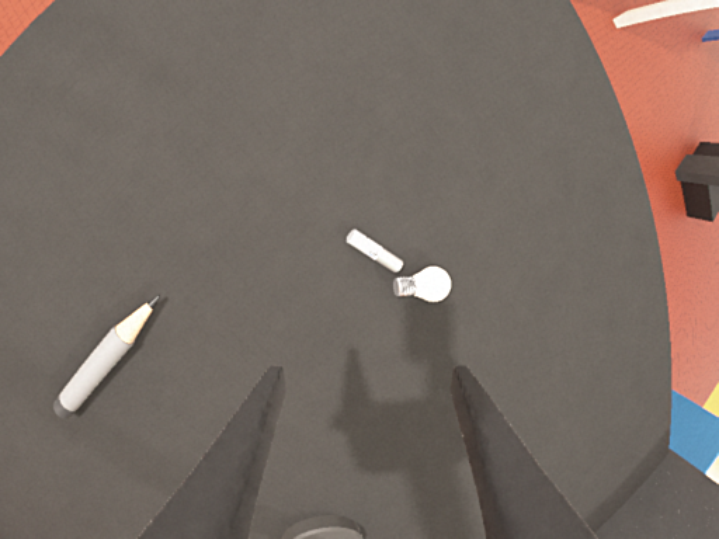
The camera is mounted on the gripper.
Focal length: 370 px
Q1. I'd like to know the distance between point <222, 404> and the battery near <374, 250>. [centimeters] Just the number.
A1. 17.0

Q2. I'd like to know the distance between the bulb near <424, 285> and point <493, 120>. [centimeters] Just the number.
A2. 14.6

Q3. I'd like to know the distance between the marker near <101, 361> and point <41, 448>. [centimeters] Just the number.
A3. 15.7

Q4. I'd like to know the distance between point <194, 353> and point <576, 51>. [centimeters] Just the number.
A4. 43.5

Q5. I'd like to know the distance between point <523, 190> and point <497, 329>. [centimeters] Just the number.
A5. 12.7

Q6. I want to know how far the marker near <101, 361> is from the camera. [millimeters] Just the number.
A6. 215

